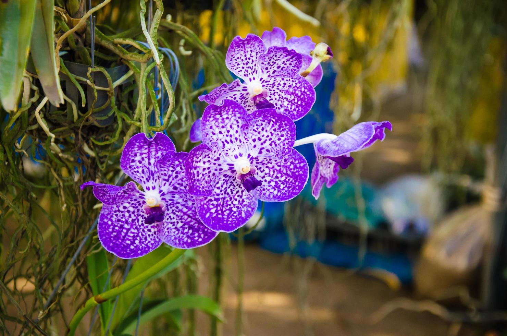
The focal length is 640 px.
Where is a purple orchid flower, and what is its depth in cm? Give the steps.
Position in the image: (151, 205)
Edge pixels: (145, 253), (157, 133)
Size in the image = sqrt((157 - 145)^2 + (253 - 133)^2) = 121 px
True size ≈ 8.2 cm
Distance from the camera = focal length * true size / size in the image = 640 * 8.2 / 121 = 43.4 cm
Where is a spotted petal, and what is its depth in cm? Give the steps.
Position in the image: (353, 138)
Edge pixels: (318, 152), (390, 125)
Size in the image = sqrt((390 - 318)^2 + (152 - 125)^2) = 77 px
True size ≈ 5.2 cm
Distance from the camera = focal length * true size / size in the image = 640 * 5.2 / 77 = 43.2 cm
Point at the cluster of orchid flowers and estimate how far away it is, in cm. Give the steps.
Position in the image: (228, 154)
Edge pixels: (104, 246), (332, 55)
Size in the image = sqrt((332 - 104)^2 + (246 - 55)^2) = 297 px
True size ≈ 19.9 cm
Distance from the camera = focal length * true size / size in the image = 640 * 19.9 / 297 = 42.9 cm
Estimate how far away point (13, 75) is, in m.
0.387
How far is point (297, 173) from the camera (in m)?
0.425
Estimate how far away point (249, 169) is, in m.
0.415
